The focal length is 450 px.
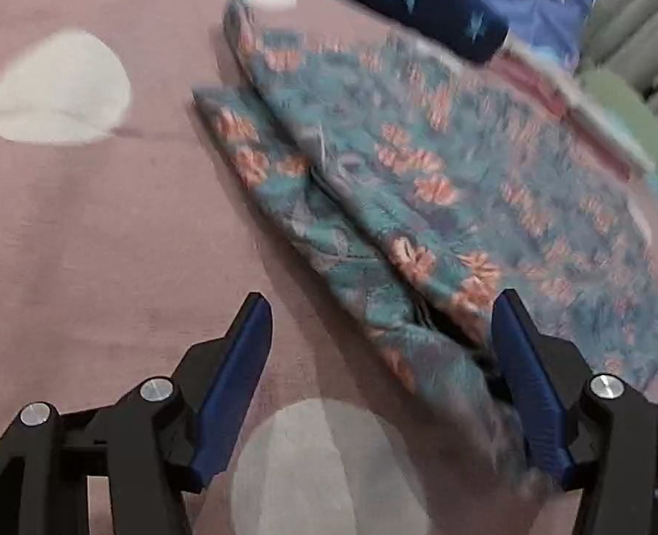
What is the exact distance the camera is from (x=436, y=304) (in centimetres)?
15.3

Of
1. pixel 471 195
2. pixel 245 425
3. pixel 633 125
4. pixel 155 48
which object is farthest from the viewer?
pixel 633 125

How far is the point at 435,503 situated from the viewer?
15.0cm

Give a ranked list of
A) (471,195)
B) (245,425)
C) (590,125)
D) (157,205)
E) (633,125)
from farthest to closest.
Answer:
(633,125) > (590,125) > (471,195) > (157,205) > (245,425)

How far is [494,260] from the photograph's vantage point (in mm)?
233

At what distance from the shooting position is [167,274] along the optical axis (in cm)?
14.6

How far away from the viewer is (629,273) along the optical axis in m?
0.359

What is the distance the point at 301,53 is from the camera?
24.1 cm

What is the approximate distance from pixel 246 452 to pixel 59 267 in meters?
0.080

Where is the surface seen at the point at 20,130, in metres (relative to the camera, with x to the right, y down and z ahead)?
(-0.120, -0.045, 0.138)

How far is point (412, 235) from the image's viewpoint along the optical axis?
16.5 centimetres

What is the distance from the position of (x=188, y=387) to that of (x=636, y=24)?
1925 millimetres

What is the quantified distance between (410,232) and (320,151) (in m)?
0.051

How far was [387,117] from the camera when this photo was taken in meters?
0.252

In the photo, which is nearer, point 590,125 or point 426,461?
point 426,461

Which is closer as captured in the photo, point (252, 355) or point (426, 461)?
point (252, 355)

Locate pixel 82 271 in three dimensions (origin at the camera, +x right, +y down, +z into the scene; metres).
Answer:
(-0.079, 0.004, 0.130)

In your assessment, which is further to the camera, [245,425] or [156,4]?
[156,4]

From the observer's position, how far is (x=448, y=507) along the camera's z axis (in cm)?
15.2

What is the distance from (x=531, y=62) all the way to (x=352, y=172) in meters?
0.556

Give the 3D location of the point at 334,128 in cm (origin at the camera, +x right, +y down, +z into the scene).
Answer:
(0.2, -6.5, 20.4)

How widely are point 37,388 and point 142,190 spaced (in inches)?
3.23

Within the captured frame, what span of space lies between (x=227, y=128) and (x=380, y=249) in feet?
0.271
